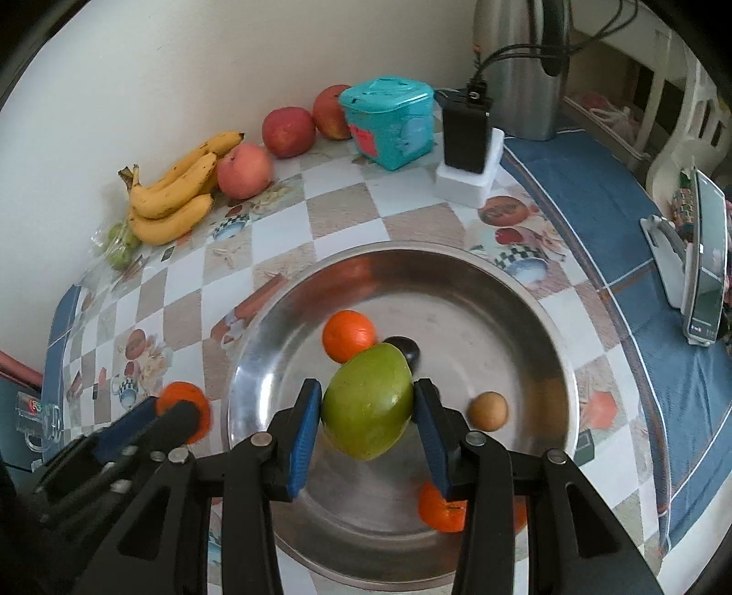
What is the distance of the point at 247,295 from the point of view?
0.25 m

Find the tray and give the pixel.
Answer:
[525,298]

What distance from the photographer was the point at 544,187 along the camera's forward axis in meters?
0.23

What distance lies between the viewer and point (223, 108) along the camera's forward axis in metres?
0.30

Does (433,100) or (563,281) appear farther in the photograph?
(433,100)

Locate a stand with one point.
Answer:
[665, 262]

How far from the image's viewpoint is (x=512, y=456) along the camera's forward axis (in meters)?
0.07

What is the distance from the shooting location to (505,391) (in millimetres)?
169

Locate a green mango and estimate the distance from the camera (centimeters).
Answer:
(368, 401), 10.6 centimeters

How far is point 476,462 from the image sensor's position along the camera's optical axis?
6.8cm

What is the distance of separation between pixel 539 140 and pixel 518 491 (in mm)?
388

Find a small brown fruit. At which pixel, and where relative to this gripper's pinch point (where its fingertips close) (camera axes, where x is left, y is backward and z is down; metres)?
[488,410], offset (-0.073, -0.020, 0.021)

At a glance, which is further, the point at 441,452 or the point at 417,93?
the point at 417,93

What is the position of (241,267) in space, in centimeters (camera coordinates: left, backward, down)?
(12.4, -26.3, -4.7)

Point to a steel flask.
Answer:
(522, 68)

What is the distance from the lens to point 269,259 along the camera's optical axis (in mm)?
258

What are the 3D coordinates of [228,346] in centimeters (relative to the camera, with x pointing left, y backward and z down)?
(12.2, -23.1, 2.9)

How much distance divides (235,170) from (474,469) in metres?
0.34

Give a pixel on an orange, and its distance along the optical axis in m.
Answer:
(441, 510), 0.123 m

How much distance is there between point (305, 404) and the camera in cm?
9.8

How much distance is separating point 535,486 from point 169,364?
0.31 metres

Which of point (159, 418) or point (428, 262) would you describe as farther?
point (428, 262)

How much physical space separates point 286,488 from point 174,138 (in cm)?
49.7
